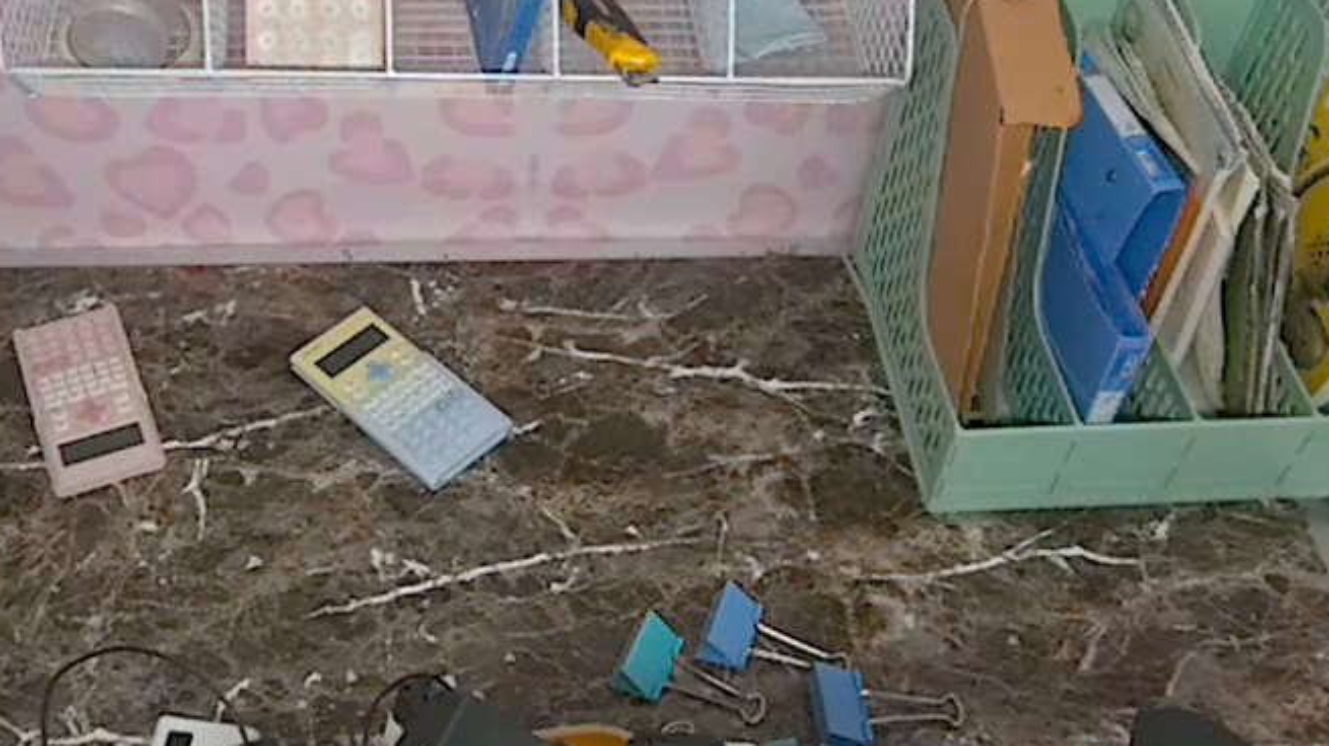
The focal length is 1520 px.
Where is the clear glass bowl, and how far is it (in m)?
(114, 37), 0.984 m
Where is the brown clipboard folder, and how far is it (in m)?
(1011, 78), 0.851 m
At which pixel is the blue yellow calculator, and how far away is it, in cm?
(427, 414), 111.0 cm
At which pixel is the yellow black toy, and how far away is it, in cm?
(591, 15), 97.5 cm
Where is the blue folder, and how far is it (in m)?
(1121, 195), 0.979 m
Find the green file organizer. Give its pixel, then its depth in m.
(1151, 230), 0.981 m
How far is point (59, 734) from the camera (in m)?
0.971
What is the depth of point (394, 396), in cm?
112.5
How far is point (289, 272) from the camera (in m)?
1.235
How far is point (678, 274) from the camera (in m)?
1.214
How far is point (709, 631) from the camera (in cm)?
99.8
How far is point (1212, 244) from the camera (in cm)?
96.0
